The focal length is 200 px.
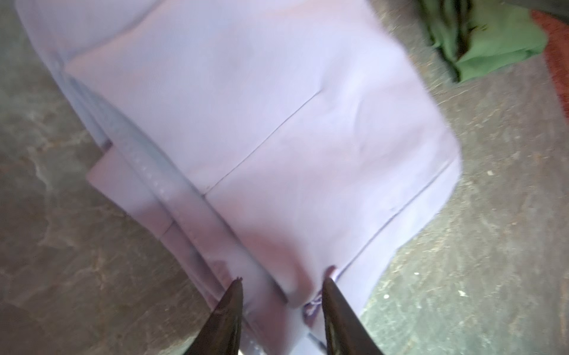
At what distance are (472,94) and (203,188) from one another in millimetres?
331

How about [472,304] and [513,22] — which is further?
[513,22]

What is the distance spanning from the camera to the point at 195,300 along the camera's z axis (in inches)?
4.48

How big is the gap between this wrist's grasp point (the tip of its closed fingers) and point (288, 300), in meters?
0.01

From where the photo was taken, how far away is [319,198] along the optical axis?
4.50 inches

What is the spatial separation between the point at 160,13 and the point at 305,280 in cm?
14.3

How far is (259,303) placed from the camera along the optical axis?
0.331 feet

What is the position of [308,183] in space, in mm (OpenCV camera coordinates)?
(15, 4, 114)

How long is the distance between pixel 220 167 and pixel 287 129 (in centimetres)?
4.3

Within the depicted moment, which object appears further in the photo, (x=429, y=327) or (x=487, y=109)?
(x=487, y=109)

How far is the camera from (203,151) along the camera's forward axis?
0.329 ft

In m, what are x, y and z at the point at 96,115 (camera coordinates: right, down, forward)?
(-0.087, -0.027, 0.093)

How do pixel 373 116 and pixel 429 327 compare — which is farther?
pixel 429 327

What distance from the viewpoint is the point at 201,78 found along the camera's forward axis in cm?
10.1

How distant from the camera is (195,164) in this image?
9.9cm

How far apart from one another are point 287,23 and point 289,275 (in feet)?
0.43

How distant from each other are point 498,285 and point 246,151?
11.76 inches

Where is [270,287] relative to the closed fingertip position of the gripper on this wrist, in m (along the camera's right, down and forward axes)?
(-0.007, 0.003, 0.008)

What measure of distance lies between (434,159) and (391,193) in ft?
0.14

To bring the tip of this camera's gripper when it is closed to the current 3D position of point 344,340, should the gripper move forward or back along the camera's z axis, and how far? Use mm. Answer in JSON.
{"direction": "back", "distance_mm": 31}

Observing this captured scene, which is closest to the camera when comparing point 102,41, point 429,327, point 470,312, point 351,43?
point 102,41

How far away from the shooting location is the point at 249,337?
100mm

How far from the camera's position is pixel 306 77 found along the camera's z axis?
11.8 cm

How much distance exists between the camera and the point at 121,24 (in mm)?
97

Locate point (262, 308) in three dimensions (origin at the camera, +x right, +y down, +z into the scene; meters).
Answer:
(-0.010, 0.062, 0.100)

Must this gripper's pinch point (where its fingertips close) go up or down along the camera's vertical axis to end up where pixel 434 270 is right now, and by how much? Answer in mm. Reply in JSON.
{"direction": "down", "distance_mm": 31}

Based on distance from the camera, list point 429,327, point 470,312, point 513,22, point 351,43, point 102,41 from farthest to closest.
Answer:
point 513,22 → point 470,312 → point 429,327 → point 351,43 → point 102,41
